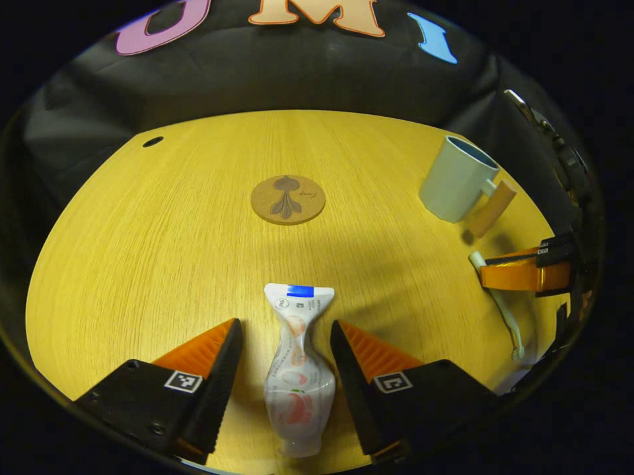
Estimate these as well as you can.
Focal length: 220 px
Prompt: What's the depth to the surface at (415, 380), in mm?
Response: Roughly 63 mm

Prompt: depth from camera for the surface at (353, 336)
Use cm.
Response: Roughly 11.5 cm

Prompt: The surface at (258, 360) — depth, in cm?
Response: Roughly 11.7 cm

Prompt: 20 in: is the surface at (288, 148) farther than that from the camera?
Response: Nope

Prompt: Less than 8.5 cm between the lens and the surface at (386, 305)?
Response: Nope

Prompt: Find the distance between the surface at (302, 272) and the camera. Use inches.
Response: Roughly 6.5 in

